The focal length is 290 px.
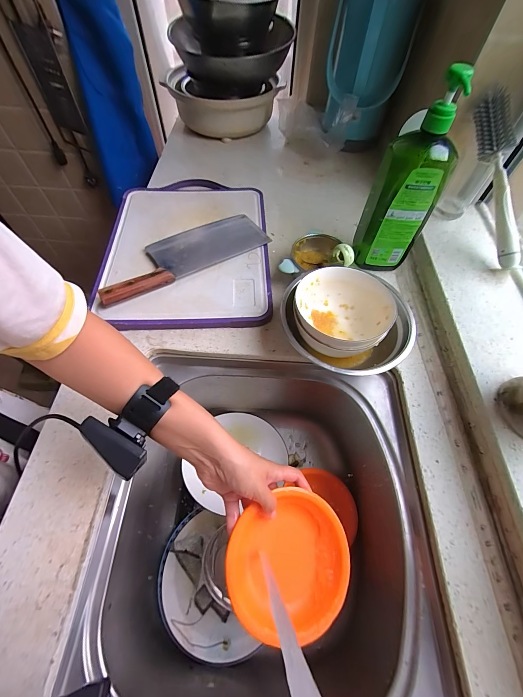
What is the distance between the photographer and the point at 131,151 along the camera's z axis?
0.777m

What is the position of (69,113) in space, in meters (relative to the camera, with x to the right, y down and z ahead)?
(-0.465, -0.570, 0.706)

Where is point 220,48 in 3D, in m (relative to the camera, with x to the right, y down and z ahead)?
(-0.101, -0.738, 0.716)

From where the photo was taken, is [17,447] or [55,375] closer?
[55,375]

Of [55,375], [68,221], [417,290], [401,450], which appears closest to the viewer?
[55,375]

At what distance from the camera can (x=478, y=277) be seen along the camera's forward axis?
507 millimetres

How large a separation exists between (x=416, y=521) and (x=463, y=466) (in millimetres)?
94

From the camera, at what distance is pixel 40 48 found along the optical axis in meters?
0.611

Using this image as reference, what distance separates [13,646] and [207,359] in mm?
369

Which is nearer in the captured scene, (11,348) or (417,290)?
(11,348)

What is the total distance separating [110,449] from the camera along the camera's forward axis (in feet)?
0.938

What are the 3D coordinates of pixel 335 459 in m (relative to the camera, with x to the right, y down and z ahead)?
(0.146, 0.220, 0.576)

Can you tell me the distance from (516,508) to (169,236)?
0.668 meters

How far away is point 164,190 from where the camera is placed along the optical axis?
66.7cm

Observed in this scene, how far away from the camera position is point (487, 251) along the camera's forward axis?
21.20 inches

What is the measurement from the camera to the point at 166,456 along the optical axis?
52.0 centimetres

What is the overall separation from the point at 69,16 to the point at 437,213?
0.834 meters

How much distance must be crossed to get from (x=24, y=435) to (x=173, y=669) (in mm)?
380

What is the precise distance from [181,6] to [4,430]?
3.106ft

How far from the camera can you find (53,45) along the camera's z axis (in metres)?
0.603

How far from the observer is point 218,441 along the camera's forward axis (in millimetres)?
302

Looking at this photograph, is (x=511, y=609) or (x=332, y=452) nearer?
(x=511, y=609)

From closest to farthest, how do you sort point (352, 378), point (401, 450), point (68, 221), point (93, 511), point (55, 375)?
point (55, 375), point (93, 511), point (401, 450), point (352, 378), point (68, 221)
